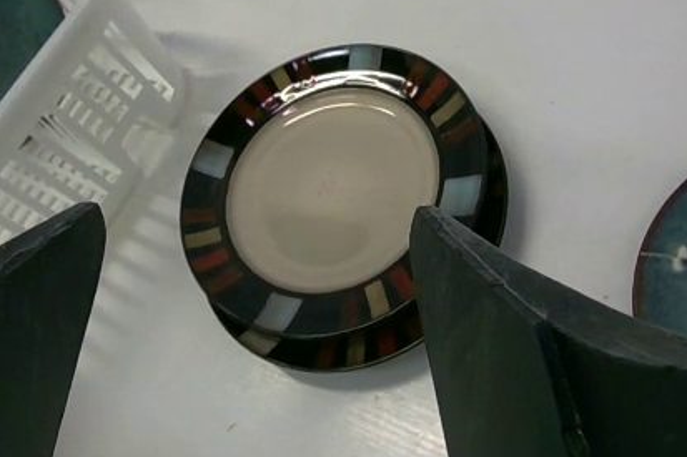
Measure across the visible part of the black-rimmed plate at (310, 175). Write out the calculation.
True span ≈ 22.0 cm
Edge pixels: (228, 316), (431, 64)
Span in the image = √((431 - 228)² + (316 - 64)²) = 324 px
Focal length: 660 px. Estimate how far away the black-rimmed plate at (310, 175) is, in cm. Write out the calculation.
Distance from the camera = focal length · true span / span in the image = 660 · 22.0 / 324 = 44.8 cm
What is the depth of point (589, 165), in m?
0.406
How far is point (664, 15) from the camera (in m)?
0.437
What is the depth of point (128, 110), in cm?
55.0
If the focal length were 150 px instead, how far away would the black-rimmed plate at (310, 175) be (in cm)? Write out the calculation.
Distance from the camera = focal length · true span / span in the image = 150 · 22.0 / 324 = 10.2 cm
